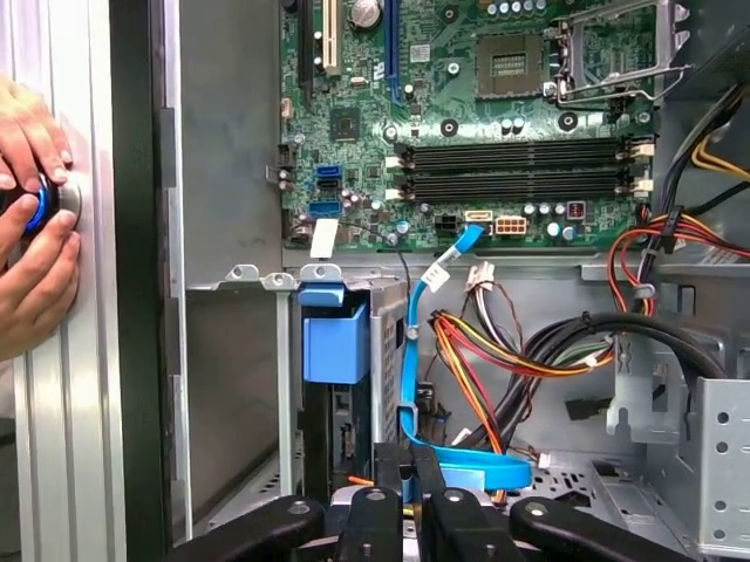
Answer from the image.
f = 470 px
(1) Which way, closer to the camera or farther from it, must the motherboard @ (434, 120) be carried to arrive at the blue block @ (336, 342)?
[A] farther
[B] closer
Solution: [B] closer
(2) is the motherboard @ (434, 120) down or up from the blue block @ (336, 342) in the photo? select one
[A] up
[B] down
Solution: [A] up
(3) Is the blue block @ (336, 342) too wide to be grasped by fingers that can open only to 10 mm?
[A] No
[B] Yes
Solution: [B] Yes
